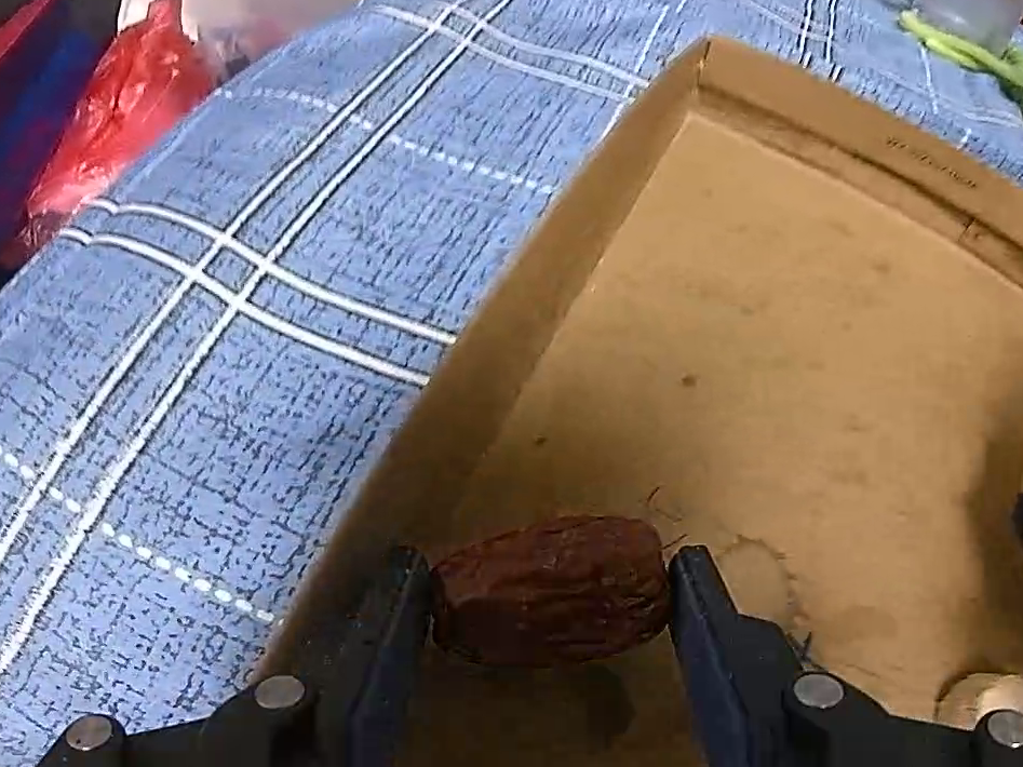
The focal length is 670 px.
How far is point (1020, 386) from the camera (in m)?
0.201
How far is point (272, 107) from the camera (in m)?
0.209
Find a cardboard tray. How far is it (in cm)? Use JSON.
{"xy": [782, 332], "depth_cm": 19.4}
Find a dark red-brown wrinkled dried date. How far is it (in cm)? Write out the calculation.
Pixel: (566, 590)
Edge pixels: (435, 605), (667, 579)
Size in the image = √((667 − 435)² + (605 − 579)²) = 233 px
True size ≈ 3.9 cm
Distance from the camera = focal length × true size ÷ size in the image = 670 × 3.9 ÷ 233 = 11.2 cm
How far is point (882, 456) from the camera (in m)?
0.174
